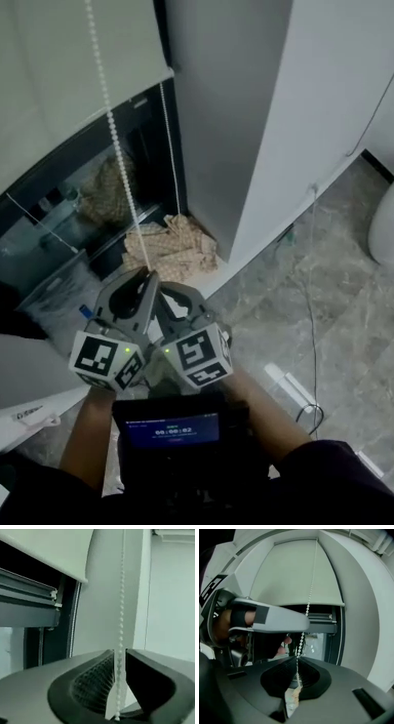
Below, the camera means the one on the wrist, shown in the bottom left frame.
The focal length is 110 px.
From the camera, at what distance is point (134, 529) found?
0.312 metres

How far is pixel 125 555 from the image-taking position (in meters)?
0.338

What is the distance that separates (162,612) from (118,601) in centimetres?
148.8

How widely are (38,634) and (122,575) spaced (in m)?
0.423

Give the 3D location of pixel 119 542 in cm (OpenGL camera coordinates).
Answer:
(7.3, 30.9, -34.3)

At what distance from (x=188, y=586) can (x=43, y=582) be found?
185.0 centimetres

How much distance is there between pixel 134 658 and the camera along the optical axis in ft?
0.312

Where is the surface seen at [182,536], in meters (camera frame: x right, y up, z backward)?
(1.312, 1.373, -1.084)

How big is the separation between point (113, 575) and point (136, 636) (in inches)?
8.90

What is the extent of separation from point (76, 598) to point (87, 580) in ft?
0.254

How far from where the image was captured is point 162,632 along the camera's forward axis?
1.571 m

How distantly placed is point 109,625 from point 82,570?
21.7cm

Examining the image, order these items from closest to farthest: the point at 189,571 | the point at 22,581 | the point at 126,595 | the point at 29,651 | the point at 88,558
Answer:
1. the point at 22,581
2. the point at 126,595
3. the point at 88,558
4. the point at 29,651
5. the point at 189,571

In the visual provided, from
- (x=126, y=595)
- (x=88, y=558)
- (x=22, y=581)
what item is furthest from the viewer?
(x=88, y=558)

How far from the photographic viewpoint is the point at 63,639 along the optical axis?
17.14 inches

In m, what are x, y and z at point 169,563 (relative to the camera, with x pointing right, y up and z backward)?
(1.143, 0.974, -1.382)

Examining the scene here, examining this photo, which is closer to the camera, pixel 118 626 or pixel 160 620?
pixel 118 626

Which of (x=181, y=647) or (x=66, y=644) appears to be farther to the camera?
(x=181, y=647)

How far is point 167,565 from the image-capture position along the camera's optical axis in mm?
1408

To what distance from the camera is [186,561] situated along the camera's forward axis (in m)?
1.234

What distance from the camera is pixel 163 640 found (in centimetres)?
156.7

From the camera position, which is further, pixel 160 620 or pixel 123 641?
pixel 160 620

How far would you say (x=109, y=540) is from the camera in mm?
364
